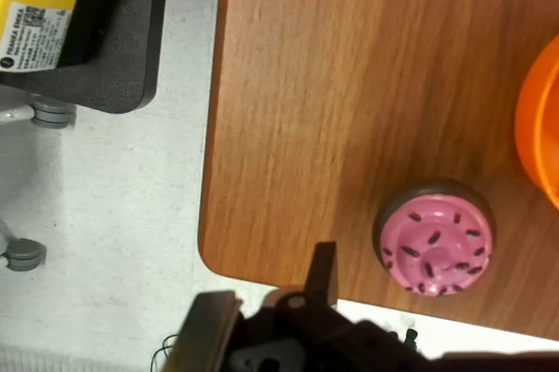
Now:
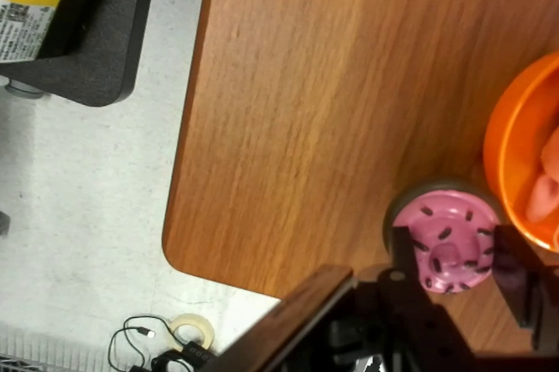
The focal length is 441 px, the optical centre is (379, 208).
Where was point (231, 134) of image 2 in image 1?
[261, 123]
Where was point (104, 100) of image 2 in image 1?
[128, 105]
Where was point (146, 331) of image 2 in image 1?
hidden
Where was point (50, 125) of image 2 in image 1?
[77, 153]
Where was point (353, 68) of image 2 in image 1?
[384, 38]
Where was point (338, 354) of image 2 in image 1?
on the gripper
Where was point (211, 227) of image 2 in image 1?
[247, 225]
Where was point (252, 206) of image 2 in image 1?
[288, 198]
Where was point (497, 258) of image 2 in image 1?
moved
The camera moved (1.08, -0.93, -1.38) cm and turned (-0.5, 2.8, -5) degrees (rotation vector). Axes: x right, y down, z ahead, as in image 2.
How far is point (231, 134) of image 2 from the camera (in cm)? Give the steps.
In image 1: (261, 123)
Lens distortion: small
With the camera's turn undone = (261, 123) rotated by (0.5, -2.8, 5) degrees = (246, 107)
Parallax in y = 107 - 134 = -27 px
Pixels from centre = 107 - 208 = -101 px
Depth = (focal length × move down - pixels from centre × move ahead) / parallax = (441 × (-0.93) - (-101) × (-1.38)) / (-27) = (-410.13 - 139.38) / (-27) = -549.51 / (-27) = 20.4 cm
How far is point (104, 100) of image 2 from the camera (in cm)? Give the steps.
In image 1: (128, 105)
Lens distortion: small
With the camera's turn undone = (128, 105) rotated by (0.5, -2.8, 5) degrees = (109, 75)
Parallax in y = 75 - 100 = -25 px
Pixels from centre = 75 - 208 = -133 px
Depth = (focal length × move down - pixels from centre × move ahead) / parallax = (441 × (-0.93) - (-133) × (-1.38)) / (-25) = (-410.13 - 183.54) / (-25) = -593.67 / (-25) = 23.7 cm
